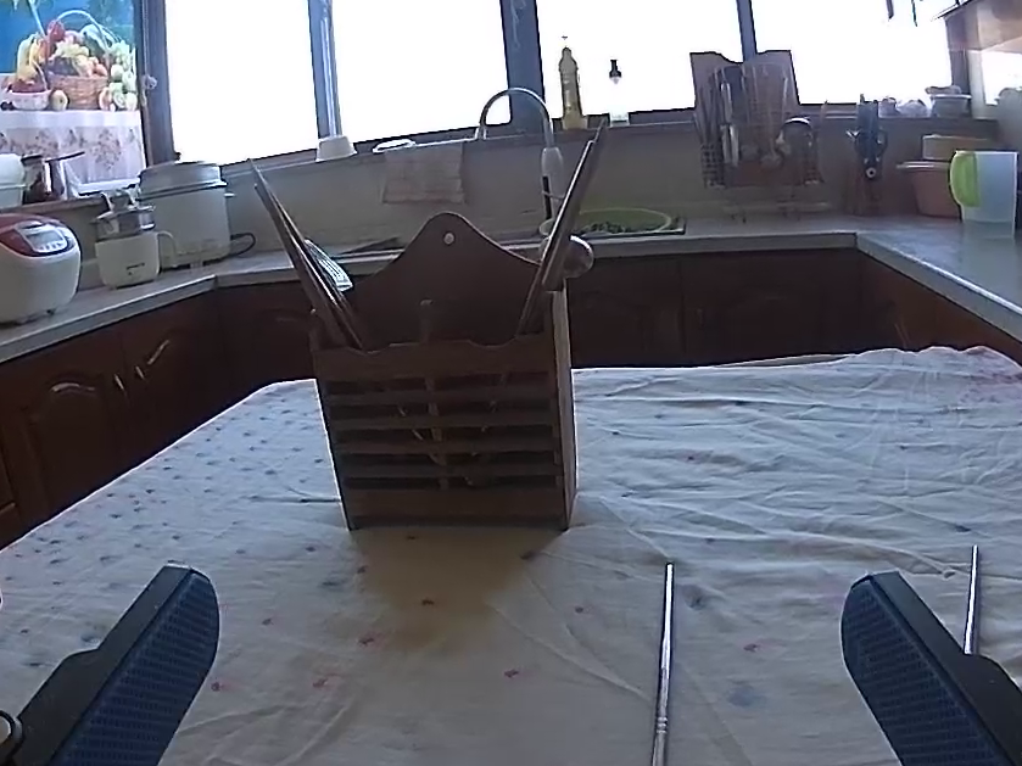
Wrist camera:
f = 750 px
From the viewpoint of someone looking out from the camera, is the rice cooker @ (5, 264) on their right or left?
left
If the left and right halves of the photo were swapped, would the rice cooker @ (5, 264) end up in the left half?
no
